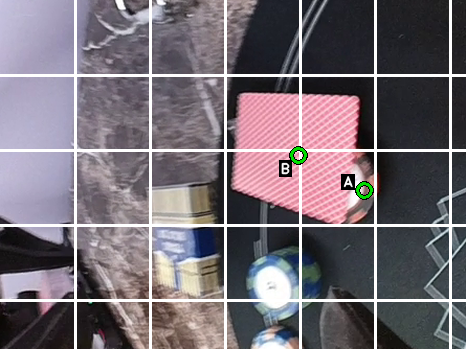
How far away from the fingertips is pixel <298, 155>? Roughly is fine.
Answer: ~5 inches.
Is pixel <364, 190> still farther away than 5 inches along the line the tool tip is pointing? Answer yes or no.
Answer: No.
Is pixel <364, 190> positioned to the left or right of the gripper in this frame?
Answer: Right.
